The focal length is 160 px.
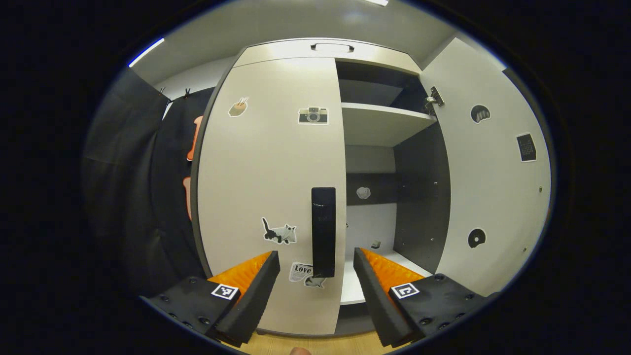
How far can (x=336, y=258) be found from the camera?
21.5 centimetres

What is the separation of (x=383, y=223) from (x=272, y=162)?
48.8 centimetres

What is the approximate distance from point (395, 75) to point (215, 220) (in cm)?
60.2

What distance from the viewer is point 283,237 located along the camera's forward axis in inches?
8.78

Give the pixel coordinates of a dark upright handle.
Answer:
[323,232]

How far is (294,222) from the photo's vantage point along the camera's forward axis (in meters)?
0.23

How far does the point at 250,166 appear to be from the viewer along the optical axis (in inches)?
9.21

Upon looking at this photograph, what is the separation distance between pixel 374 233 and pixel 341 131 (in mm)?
467

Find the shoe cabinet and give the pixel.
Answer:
[325, 48]

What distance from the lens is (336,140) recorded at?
237 mm

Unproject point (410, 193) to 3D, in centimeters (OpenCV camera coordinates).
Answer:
(31.2, 4.9, 44.5)

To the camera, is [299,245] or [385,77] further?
[385,77]

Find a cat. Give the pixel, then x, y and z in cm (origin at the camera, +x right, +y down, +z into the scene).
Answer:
(280, 233), at (-5.2, 9.3, 22.4)

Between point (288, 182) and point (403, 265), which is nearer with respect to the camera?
point (288, 182)

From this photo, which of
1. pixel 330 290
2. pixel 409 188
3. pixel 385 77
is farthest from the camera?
pixel 409 188

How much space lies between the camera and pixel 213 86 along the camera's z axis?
29.22 inches

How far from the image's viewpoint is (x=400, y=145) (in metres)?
0.50

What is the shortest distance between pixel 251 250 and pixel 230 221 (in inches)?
2.55

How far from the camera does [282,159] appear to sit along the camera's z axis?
0.23m

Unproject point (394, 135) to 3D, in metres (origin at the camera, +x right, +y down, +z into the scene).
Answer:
(0.250, -0.157, 0.429)
